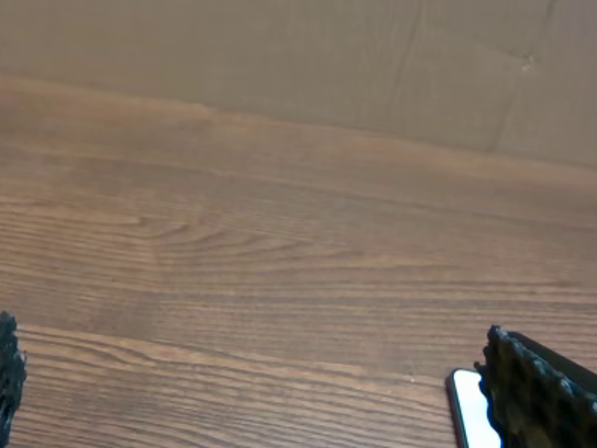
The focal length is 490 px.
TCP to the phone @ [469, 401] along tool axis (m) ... 0.130
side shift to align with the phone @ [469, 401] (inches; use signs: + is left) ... -5.0
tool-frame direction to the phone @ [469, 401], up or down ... down
